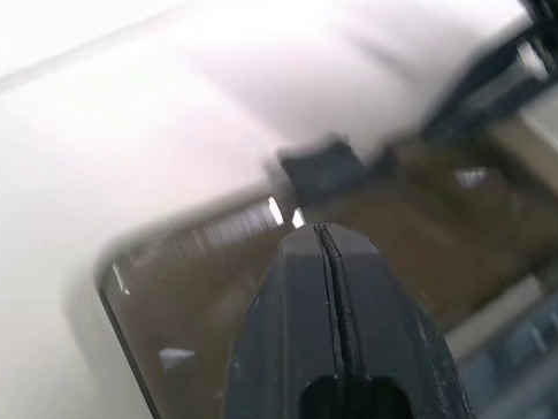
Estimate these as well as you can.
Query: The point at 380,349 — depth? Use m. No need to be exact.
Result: 0.06 m.
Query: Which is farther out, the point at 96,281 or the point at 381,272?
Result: The point at 96,281 sits farther back.
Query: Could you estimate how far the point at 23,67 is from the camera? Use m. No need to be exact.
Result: About 0.23 m from the camera.
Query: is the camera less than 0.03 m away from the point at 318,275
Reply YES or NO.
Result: NO
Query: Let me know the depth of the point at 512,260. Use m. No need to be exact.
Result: It's 0.19 m away.
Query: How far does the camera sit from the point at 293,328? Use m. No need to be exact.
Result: Depth: 0.07 m.
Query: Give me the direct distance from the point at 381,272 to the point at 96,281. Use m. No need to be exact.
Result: About 0.12 m.
